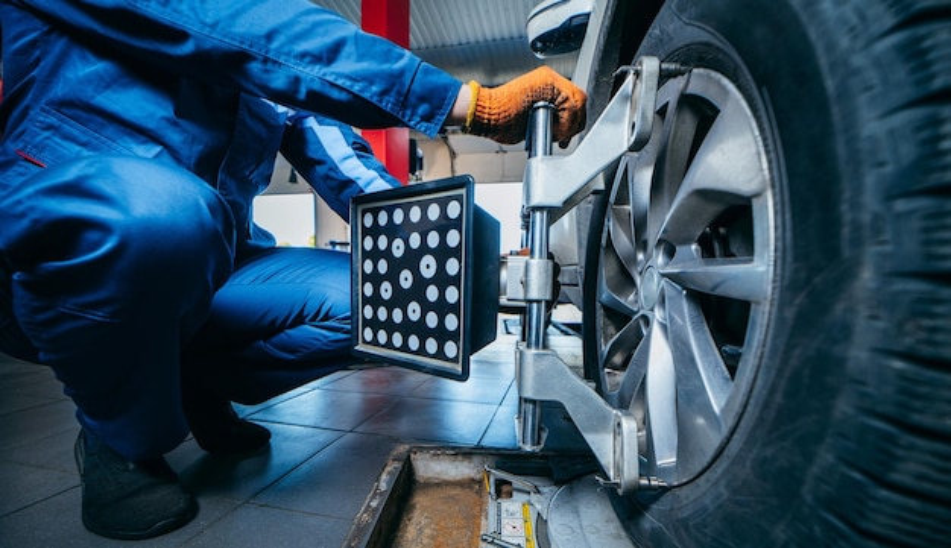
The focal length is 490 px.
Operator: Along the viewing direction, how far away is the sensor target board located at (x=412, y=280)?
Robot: Maybe 65.7 cm.
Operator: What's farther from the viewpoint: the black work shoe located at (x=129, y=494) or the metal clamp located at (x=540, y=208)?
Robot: My answer is the black work shoe.
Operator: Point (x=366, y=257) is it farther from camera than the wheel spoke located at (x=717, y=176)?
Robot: yes
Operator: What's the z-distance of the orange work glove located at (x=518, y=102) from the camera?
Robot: Depth: 60.0 cm.
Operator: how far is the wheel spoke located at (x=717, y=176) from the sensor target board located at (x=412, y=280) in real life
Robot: Approximately 38.6 cm.
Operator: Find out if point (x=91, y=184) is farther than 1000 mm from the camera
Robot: no
